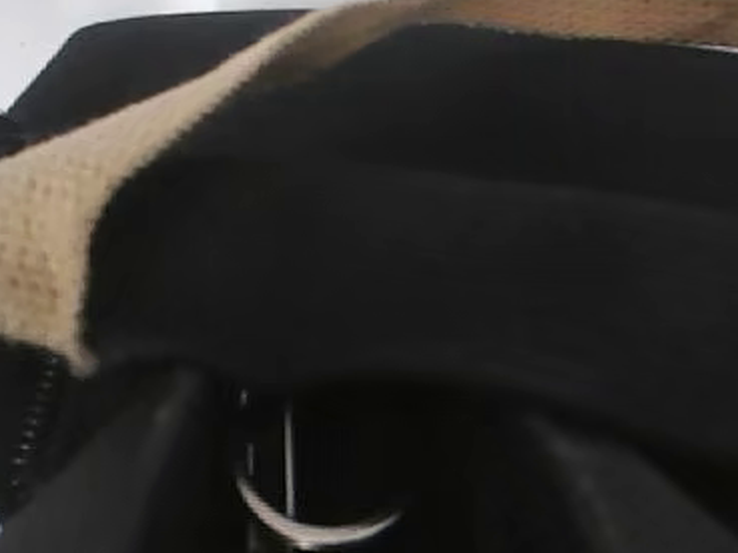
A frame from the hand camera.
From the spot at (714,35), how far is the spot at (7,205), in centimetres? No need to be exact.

I get 16 centimetres.

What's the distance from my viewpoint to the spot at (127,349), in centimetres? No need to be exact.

The depth is 10 centimetres.

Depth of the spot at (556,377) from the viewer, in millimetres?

Its depth is about 96 millimetres.

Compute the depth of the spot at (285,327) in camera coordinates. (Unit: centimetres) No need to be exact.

The camera is 10 centimetres from the spot at (285,327).

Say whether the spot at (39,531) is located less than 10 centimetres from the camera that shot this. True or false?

true

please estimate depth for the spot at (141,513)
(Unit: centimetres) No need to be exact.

9 centimetres or so.

